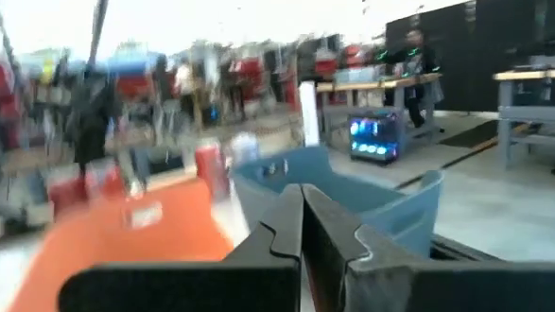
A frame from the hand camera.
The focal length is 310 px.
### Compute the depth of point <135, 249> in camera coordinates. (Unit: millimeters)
423 millimeters

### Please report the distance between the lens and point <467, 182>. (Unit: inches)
98 inches

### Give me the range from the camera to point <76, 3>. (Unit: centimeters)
381 centimeters

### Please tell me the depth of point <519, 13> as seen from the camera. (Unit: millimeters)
3441 millimeters

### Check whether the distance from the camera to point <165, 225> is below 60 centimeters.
Yes

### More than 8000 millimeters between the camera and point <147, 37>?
No

